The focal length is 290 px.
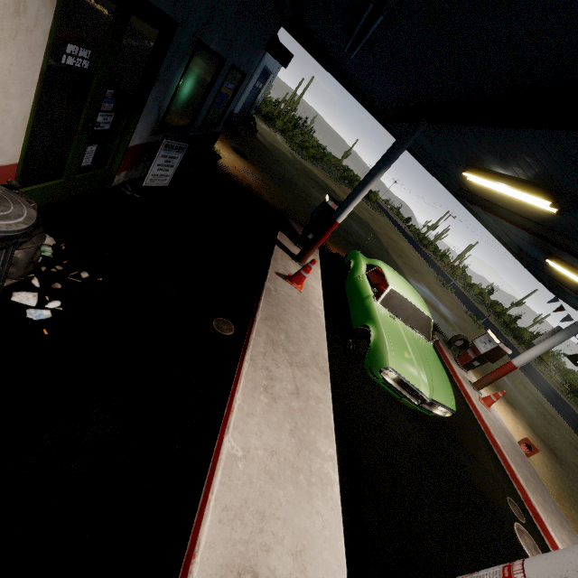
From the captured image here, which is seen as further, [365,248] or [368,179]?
[365,248]

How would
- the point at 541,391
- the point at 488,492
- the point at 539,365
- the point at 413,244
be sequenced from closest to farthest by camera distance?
the point at 488,492 < the point at 541,391 < the point at 539,365 < the point at 413,244

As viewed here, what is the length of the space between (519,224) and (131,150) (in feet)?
27.3

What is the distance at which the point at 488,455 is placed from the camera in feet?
22.5

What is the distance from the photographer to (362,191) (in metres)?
6.23

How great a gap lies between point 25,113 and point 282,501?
13.6 feet

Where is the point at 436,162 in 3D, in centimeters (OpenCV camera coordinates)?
(469, -403, 919)

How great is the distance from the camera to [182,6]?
354 centimetres

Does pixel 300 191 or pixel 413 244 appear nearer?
pixel 300 191

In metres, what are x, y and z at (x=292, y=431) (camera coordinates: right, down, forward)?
(0.04, 1.65, 3.36)

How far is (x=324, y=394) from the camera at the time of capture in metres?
4.22

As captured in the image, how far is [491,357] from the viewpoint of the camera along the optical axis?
9.45 meters

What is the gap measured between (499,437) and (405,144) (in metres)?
7.76

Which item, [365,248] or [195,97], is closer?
[195,97]

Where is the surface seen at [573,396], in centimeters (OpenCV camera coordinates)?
(2497, 938, 2533)

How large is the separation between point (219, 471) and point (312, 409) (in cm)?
160

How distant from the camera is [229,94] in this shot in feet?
25.6

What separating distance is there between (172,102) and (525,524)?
34.0 feet

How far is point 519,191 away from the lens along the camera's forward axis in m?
5.21

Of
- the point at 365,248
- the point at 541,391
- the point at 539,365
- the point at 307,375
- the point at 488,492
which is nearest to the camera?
the point at 307,375

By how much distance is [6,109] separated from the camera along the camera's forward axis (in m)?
2.32

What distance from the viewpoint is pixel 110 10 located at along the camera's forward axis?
275cm

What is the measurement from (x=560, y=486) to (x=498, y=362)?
8521 mm
